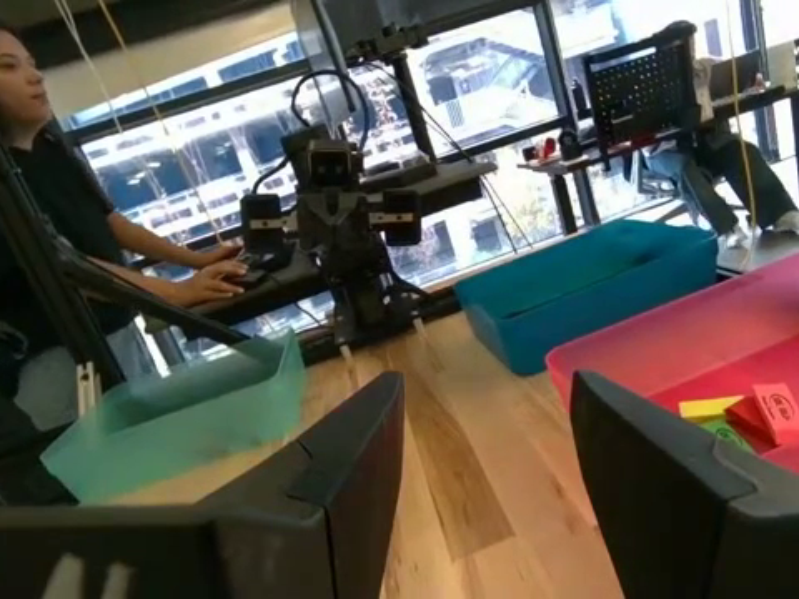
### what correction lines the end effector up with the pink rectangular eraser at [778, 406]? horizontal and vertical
The offset is 0.215 meters right and 0.138 meters down.

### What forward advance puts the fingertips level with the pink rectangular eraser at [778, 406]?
Roughly 0.218 meters.

